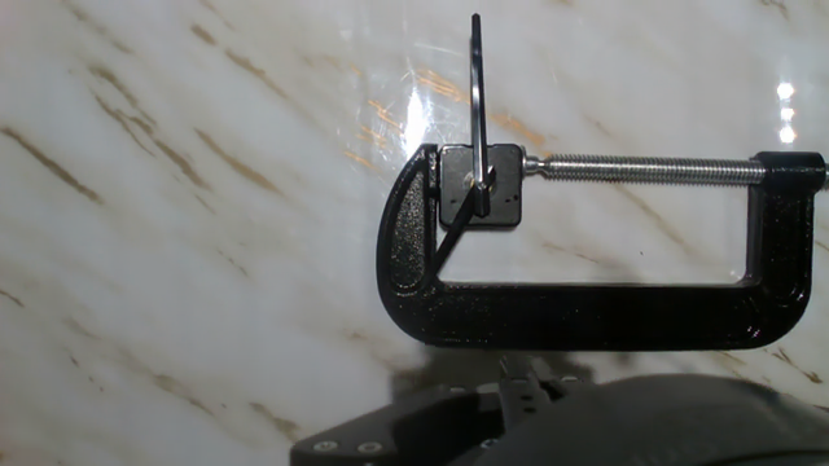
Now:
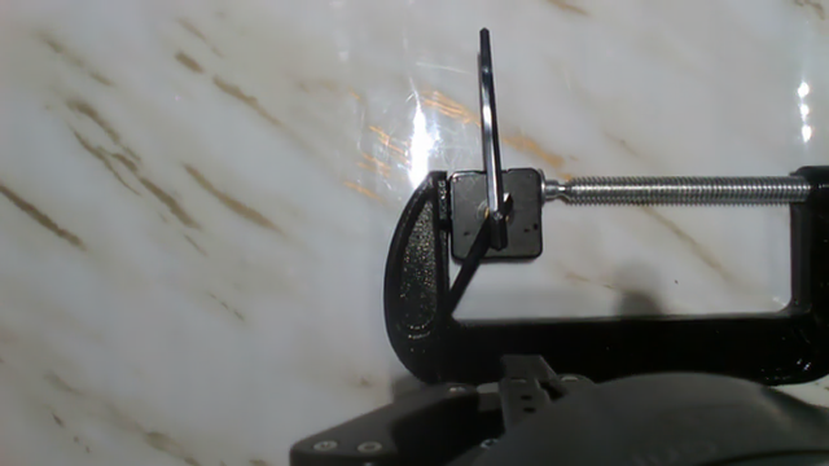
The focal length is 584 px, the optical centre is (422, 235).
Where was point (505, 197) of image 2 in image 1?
[489, 169]
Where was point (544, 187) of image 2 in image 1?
[525, 162]
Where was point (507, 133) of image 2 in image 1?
[494, 112]
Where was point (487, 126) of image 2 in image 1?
[475, 103]
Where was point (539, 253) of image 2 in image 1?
[518, 221]
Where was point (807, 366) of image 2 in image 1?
[756, 333]
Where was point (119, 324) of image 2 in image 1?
[132, 274]
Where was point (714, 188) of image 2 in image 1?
[679, 168]
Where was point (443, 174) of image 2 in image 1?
[434, 146]
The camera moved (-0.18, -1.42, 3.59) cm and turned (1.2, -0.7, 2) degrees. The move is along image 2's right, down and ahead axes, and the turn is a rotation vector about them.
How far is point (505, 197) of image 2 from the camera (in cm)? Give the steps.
Same point in image 1: (489, 169)
Lens distortion: small
With the camera's turn undone = (489, 169) rotated by (-1.2, 0.7, -2) degrees = (494, 179)
Disparity in y = 179 - 197 = -18 px
Pixels from centre = 179 - 235 = -56 px
Depth = (focal length * move down - pixels from centre * move ahead) / disparity = (584 * (-1.42) - (-56) * 3.59) / (-18) = (-829.28 - (-201.04)) / (-18) = -628.24 / (-18) = 34.9 cm
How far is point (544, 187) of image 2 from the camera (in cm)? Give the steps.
Same point in image 1: (525, 162)
Lens distortion: small
With the camera's turn undone = (525, 162) rotated by (-1.2, 0.7, -2) degrees = (530, 171)
Disparity in y = 171 - 187 = -16 px
Pixels from centre = 171 - 235 = -64 px
Depth = (focal length * move down - pixels from centre * move ahead) / disparity = (584 * (-1.42) - (-64) * 3.59) / (-16) = (-829.28 - (-229.76)) / (-16) = -599.52 / (-16) = 37.5 cm
